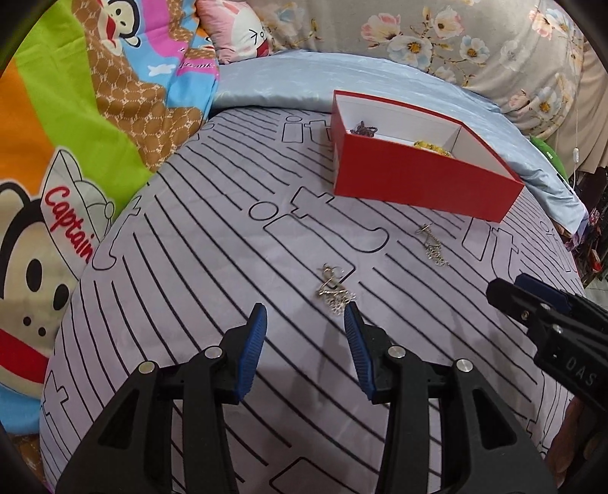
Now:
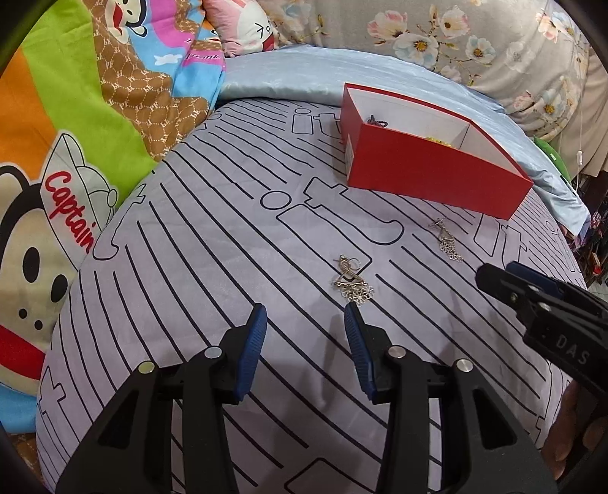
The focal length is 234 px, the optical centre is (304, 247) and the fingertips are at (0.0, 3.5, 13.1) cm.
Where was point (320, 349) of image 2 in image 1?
[305, 355]
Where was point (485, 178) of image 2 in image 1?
[475, 182]
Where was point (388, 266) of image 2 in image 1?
[371, 273]
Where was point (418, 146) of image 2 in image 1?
[405, 153]
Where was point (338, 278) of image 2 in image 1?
[321, 286]
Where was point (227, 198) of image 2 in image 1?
[217, 210]
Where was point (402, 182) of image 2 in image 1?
[389, 190]
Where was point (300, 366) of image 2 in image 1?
[288, 371]
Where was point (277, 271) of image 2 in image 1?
[263, 281]
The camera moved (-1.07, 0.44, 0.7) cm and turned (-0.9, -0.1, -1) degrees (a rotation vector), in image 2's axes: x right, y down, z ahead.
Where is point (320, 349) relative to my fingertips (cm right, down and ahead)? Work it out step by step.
Match in image 1: (305, 355)
Lens distortion: too large to triangulate
Depth ≈ 12.4 cm
Right of the camera ≈ 0.9 cm
Down from the camera ≈ 5.9 cm
Offset = (right, down, depth) - fingertips = (0.9, 5.9, 12.4) - (0.0, 3.5, 13.1) = (0.9, 2.4, -0.7) cm
Would closing now pinch that exact spot? no
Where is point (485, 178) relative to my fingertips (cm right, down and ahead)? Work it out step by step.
Match in image 1: (475, 182)
Lens distortion: too large to triangulate
Depth ≈ 17.7 cm
Right of the camera ≈ 18.4 cm
Down from the camera ≈ -7.0 cm
Offset = (right, down, depth) - fingertips = (18.4, -7.0, 17.7) - (0.0, 3.5, 13.1) = (18.4, -10.5, 4.6) cm
Would closing now pinch that exact spot? no
